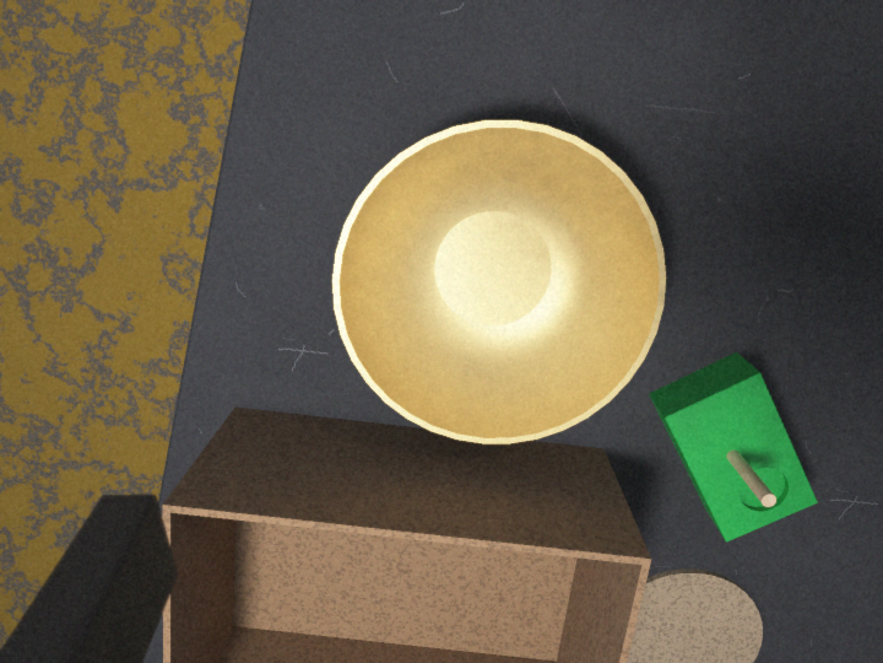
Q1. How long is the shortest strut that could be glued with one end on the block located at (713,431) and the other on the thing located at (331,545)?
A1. 0.036m

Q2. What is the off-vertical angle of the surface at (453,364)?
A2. 44°

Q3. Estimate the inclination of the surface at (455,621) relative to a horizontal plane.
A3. 0°

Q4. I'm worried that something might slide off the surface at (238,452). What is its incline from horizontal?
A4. 90°

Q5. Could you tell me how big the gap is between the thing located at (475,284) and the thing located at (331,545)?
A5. 0.020m

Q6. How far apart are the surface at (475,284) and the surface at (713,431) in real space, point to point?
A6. 0.142m

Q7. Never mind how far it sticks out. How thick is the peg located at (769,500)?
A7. 0.007m

